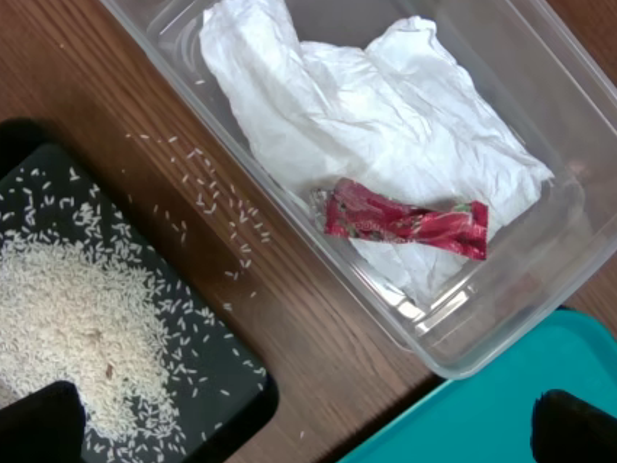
Input: How far is pixel (167, 45) from me, looking through this camera in metres?
Output: 0.355
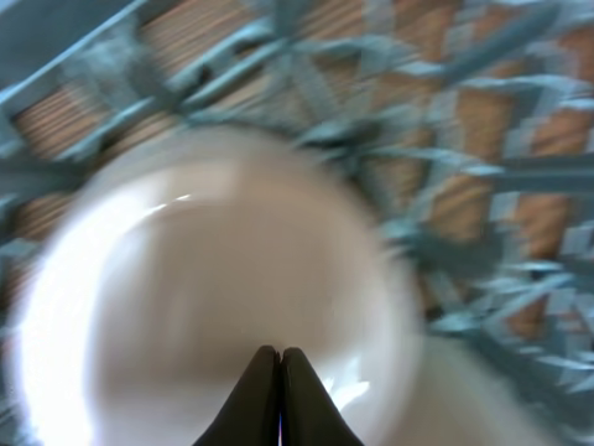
Input: How far is pixel (286, 385) from me, looking through this camera in metres?
Output: 0.074
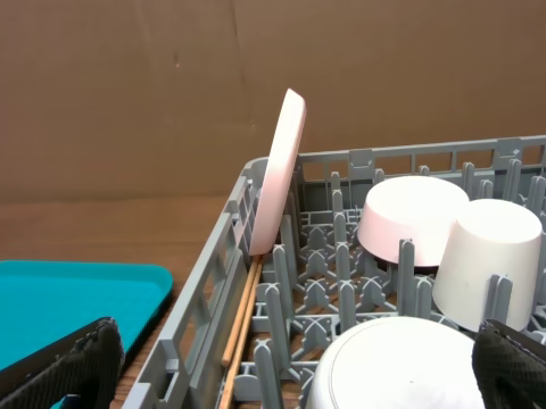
Input: How far is pixel (192, 82) from me, looking through this camera in metres?
Output: 0.591
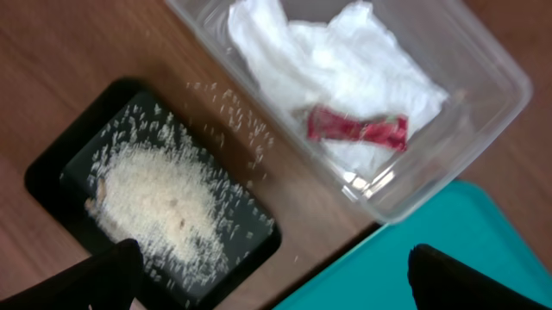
Input: How far is pixel (207, 158) from me, looking through this camera in metres?
Output: 0.359
